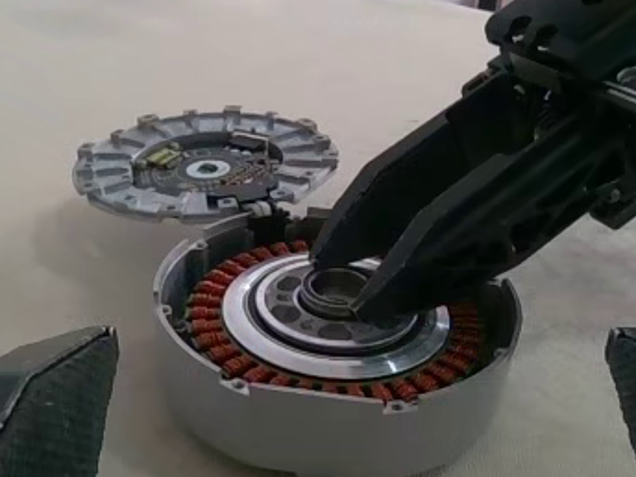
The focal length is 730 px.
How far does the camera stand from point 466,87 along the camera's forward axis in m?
0.22

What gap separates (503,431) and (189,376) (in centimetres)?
8.4

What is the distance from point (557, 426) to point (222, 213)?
0.12 meters

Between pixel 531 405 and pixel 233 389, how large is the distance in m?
0.09

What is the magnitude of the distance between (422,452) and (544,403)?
5.2cm

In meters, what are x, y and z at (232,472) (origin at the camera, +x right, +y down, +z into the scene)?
(-0.021, 0.058, 0.174)

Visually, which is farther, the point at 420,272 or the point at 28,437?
the point at 420,272

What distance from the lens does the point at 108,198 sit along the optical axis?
247mm

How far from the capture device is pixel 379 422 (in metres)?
0.16

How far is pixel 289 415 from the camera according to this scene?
15.9 centimetres

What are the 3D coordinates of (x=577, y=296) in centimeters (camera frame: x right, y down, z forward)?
(9.2, 2.1, 25.6)

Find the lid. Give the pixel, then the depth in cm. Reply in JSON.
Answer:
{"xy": [204, 172], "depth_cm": 27.1}

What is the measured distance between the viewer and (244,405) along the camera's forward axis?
0.16 m

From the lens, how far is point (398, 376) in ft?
0.57

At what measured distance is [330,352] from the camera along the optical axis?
0.18 metres

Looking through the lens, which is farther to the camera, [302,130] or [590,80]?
[302,130]

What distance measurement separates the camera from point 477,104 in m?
0.21

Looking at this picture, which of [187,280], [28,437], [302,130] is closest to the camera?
[28,437]
